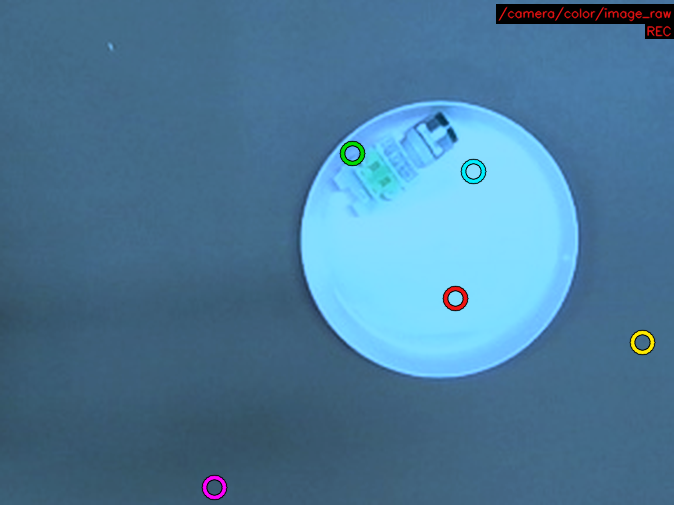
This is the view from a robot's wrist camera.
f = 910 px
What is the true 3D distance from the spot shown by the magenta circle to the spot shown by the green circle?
256 millimetres
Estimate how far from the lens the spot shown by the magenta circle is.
645 millimetres
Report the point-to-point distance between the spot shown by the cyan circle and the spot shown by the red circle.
87 millimetres
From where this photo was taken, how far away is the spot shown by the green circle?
603 millimetres
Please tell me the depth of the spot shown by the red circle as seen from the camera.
620 millimetres
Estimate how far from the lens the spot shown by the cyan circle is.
611 millimetres
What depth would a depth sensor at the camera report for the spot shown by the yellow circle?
617 millimetres
